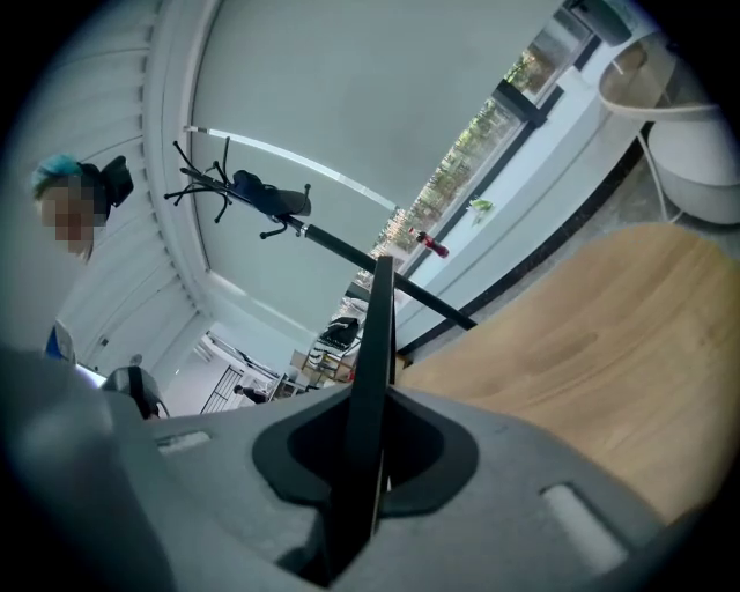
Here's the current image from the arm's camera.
[request] Tell me how far it is between the spot at pixel (405, 271) and the spot at pixel (295, 174). Give it in metres. Number only.
[reply] 0.95
[request] Which of these two is further from the camera: the spot at pixel (311, 198), the spot at pixel (300, 315)?
[reply] spot at pixel (300, 315)
[request] Along the viewing direction, how far away is the spot at pixel (405, 271), in metres? Number only.
[reply] 1.25
[request] What's the distance between the spot at pixel (451, 348) and the spot at pixel (285, 271), in metres? Number only.
[reply] 1.42
[request] Compare the depth of the spot at pixel (285, 271) and the spot at pixel (295, 174); which is closer to the camera?
[reply] spot at pixel (295, 174)
